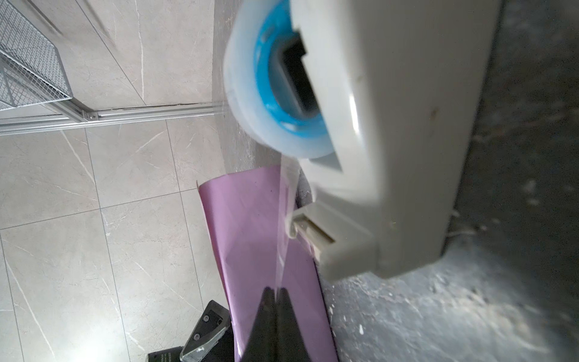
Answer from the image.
depth check: point (245, 299) beyond point (297, 230)?
1. Yes 2. No
Answer: 1
depth check: point (112, 115) beyond point (482, 265)?
1. Yes 2. No
Answer: 1
depth check: point (384, 56) beyond point (269, 172)?
1. No 2. Yes
Answer: 1
camera to point (165, 201) distance pls
1. 75.0 centimeters 2. 162.5 centimeters 3. 352.3 centimeters 4. 34.6 centimeters
Answer: 1
Let me check the distance from point (297, 230) to point (269, 172).
1. 4.1 centimeters 2. 8.1 centimeters
Answer: 2
